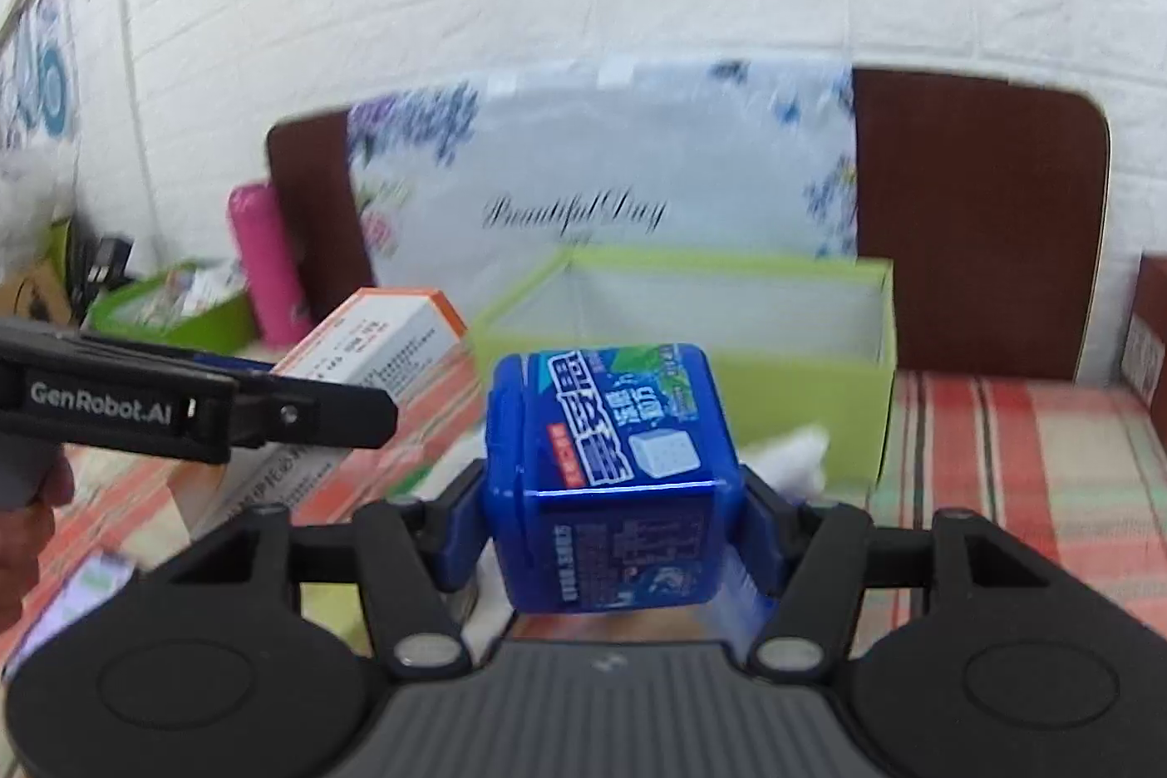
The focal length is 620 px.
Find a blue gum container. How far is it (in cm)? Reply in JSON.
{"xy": [613, 469], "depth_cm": 11.5}
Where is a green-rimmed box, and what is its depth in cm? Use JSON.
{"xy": [797, 337], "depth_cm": 48.5}
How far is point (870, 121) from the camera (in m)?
0.410
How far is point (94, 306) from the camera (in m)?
0.657
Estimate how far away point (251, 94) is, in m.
0.643
